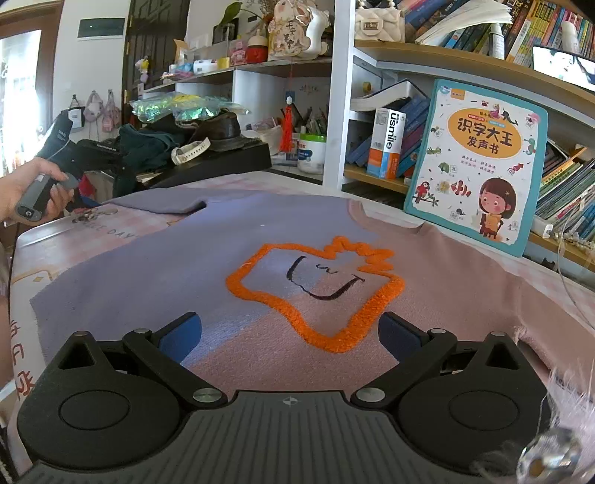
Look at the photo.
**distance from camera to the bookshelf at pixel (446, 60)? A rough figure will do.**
It's roughly 38 centimetres from the lens.

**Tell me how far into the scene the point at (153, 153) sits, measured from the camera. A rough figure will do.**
I'd say 58 centimetres.

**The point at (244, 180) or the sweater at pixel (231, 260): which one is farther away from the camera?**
The point at (244, 180) is the more distant one.

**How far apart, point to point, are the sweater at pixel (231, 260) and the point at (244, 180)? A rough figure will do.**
roughly 37 centimetres

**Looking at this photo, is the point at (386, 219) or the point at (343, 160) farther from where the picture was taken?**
The point at (343, 160), by depth.

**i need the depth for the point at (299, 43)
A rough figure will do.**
About 50 centimetres.

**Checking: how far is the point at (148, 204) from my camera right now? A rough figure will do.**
About 42 centimetres.

